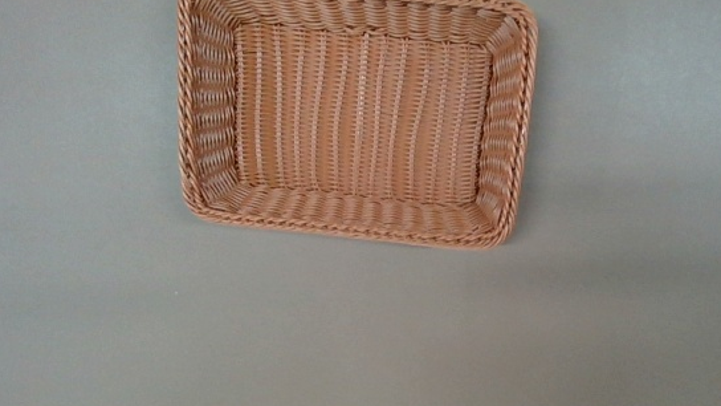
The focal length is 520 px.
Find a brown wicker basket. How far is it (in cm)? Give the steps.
Position in the image: (355, 108)
Edge pixels: (179, 88), (526, 126)
Apparent size = √((526 − 179)² + (126 − 88)²) = 349 px
Physical size ≈ 34.5 cm
Depth = focal length × physical size / apparent size = 520 × 34.5 / 349 = 51.4 cm
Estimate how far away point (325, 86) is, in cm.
55.6
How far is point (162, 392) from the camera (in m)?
0.641
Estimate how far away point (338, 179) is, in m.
0.580
